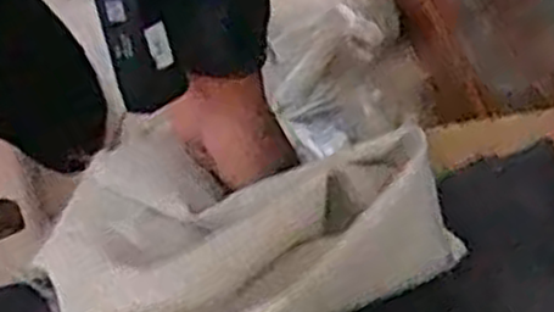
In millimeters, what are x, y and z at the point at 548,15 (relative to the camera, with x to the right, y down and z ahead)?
(183, -95, 639)

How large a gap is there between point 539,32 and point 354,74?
28.2 cm

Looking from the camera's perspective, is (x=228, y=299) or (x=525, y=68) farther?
(x=525, y=68)

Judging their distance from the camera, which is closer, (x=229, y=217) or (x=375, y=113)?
(x=229, y=217)

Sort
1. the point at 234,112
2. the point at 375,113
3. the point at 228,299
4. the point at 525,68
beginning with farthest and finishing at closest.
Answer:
the point at 375,113 > the point at 525,68 > the point at 234,112 > the point at 228,299

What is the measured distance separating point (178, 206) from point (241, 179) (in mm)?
46

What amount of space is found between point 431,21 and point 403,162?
1.334ft

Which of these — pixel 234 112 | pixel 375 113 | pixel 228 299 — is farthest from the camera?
pixel 375 113

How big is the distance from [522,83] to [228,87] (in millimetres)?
286

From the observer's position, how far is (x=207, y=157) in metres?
0.56

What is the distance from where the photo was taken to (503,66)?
29.62 inches

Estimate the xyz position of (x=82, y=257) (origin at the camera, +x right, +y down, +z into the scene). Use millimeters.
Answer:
(-109, 57, 524)

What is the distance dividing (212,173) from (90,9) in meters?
0.76

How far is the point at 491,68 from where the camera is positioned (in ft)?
2.54

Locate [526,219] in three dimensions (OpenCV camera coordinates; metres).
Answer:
(0.146, 0.038, 0.550)

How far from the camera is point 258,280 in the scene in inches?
19.09

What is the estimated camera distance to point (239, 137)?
54.8 centimetres

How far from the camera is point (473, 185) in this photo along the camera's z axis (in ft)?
1.85

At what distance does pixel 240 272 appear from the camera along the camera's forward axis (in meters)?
0.49

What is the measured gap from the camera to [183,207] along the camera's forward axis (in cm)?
52.3

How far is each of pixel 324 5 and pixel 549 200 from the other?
0.36 meters

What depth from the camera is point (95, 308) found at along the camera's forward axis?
498mm

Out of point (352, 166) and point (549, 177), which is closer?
point (352, 166)
